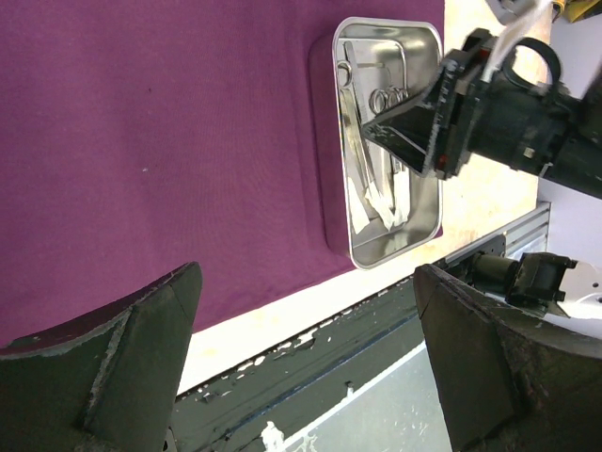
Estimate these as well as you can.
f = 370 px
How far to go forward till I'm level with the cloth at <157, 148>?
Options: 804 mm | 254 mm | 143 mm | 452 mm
143 mm

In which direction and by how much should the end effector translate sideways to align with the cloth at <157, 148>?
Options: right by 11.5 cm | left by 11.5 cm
left by 11.5 cm

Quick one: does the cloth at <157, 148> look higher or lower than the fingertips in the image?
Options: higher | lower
higher

